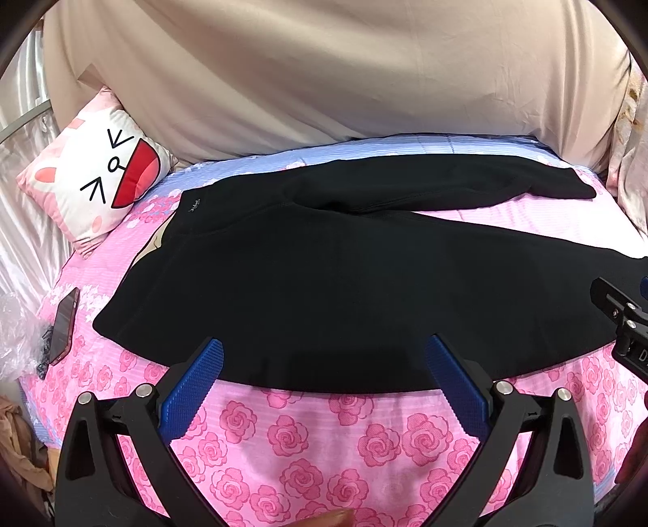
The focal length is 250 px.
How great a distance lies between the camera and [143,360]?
0.210 meters

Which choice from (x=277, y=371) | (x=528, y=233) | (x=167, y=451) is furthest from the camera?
(x=528, y=233)

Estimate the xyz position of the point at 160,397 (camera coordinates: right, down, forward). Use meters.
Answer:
(-0.056, 0.046, 0.064)

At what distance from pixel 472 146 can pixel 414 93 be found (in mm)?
187

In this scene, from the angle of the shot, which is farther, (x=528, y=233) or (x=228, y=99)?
(x=228, y=99)

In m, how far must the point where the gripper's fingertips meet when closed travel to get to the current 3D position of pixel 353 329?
0.079

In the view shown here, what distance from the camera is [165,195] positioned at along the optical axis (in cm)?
50.2

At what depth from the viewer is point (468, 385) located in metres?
0.070

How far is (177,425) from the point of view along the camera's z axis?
0.062 m

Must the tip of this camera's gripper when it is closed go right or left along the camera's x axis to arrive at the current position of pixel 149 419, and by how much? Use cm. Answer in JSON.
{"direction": "left", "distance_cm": 5.2}

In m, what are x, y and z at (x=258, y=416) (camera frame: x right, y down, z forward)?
(-0.050, 0.120, 0.167)

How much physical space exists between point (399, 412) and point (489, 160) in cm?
45.8

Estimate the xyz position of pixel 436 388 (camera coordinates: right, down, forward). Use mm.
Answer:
(86, 94, 158)

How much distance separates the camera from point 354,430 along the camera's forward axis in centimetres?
15.2

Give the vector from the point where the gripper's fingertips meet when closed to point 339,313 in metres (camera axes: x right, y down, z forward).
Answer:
(0.015, 0.008, 0.084)

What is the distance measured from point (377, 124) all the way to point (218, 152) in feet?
1.235

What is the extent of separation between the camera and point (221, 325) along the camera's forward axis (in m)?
0.222

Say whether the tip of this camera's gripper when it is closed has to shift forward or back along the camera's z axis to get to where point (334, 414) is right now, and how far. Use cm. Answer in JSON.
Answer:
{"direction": "forward", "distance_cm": 3.2}

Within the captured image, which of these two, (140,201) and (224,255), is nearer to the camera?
(224,255)

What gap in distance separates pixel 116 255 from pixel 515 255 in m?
0.642

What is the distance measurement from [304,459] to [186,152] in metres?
0.675

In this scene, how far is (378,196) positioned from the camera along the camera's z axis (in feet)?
1.009

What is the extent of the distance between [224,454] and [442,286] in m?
0.242

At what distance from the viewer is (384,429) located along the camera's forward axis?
14.8 centimetres

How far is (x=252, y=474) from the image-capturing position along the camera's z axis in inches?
5.21

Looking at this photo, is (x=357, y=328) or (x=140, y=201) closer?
(x=357, y=328)

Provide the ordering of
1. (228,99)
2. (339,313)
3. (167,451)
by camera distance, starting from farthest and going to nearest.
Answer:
(228,99), (339,313), (167,451)
